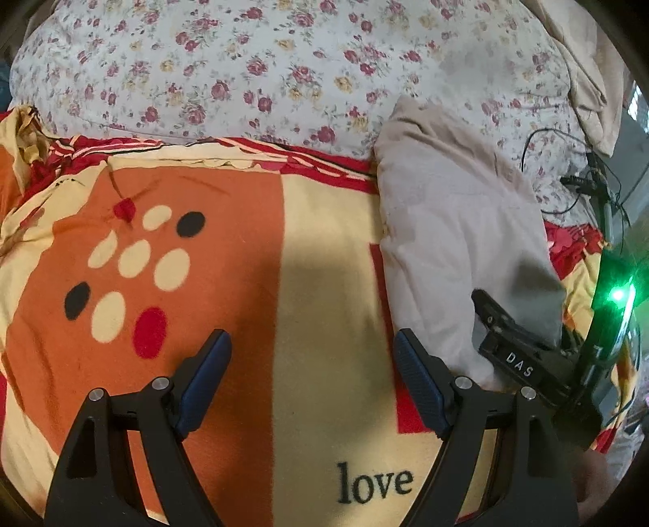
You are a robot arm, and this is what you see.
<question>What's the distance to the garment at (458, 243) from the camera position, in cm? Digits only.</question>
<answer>16.4</answer>
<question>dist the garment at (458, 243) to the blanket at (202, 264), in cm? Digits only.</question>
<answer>19.1</answer>
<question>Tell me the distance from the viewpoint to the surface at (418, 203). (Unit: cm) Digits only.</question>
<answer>17.9</answer>
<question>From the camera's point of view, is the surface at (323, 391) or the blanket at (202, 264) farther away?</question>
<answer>blanket at (202, 264)</answer>
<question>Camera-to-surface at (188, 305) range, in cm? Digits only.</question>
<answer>14.9</answer>
